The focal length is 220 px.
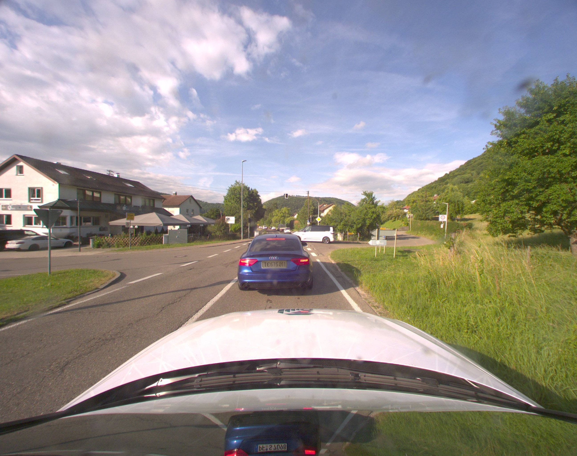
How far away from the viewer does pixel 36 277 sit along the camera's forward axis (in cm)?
792

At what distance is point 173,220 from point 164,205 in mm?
27216

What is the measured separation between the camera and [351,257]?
1048 cm

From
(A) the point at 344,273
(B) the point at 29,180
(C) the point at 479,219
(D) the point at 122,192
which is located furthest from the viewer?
(D) the point at 122,192

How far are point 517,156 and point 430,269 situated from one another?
30.6 feet

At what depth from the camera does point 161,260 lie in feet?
40.3

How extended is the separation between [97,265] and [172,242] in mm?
12116

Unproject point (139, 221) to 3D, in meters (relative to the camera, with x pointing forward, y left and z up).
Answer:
(23.86, 16.96, 0.61)

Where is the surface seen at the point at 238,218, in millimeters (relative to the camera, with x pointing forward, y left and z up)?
(47560, 11978, 1823)

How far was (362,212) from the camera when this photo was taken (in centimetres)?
2737

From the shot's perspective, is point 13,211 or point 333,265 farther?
point 13,211

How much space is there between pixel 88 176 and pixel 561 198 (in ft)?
148

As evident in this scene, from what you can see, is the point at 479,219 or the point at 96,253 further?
the point at 96,253

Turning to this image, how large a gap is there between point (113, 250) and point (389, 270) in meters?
23.1

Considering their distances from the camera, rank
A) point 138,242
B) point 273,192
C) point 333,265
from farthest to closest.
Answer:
point 273,192 → point 138,242 → point 333,265

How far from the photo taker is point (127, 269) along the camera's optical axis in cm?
966

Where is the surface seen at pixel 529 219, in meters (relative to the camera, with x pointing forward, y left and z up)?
(10.47, -11.50, 0.33)

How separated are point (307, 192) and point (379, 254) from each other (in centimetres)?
4034

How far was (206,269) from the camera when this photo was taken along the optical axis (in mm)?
8346

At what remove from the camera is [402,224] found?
55979 millimetres

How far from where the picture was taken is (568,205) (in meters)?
9.59

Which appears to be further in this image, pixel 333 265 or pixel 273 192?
pixel 273 192

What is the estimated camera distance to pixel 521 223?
35.1 feet
